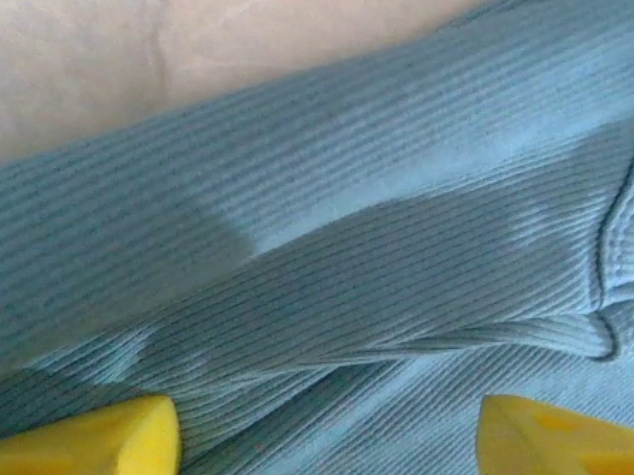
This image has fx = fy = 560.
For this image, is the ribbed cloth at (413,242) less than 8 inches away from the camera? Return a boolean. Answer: true
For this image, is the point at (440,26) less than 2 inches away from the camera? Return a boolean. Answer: false
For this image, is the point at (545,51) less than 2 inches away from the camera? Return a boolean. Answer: false
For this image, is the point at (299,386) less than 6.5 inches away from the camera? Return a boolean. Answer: true
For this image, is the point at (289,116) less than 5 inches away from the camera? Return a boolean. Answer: true
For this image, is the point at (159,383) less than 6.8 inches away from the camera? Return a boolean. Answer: true
